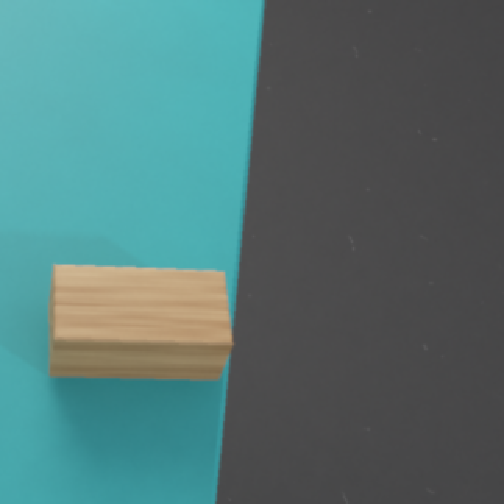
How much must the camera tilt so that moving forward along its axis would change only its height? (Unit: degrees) 39
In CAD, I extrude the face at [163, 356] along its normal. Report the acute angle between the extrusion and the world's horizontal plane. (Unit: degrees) 0
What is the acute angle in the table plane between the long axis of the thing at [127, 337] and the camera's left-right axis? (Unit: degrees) 7
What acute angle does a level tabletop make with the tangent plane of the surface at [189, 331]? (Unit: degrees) 0
